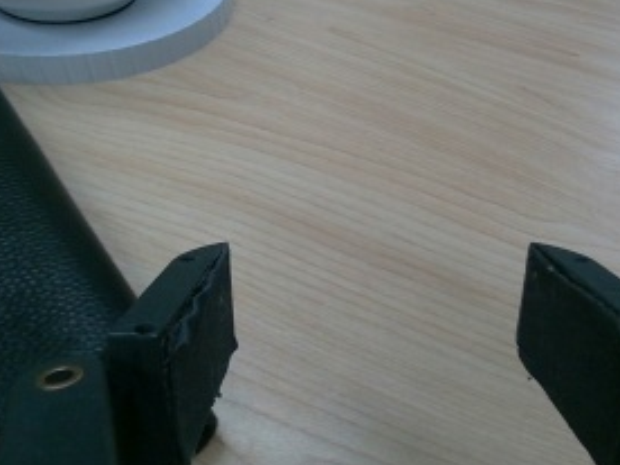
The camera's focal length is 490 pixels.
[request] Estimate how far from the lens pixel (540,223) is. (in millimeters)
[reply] About 195 millimeters
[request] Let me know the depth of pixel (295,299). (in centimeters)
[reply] About 16.6 centimeters
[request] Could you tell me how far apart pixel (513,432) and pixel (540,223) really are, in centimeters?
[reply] About 9.1 centimeters
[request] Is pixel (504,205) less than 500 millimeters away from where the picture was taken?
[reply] Yes
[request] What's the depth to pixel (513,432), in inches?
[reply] About 5.5 inches
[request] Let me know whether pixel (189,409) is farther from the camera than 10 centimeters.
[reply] No
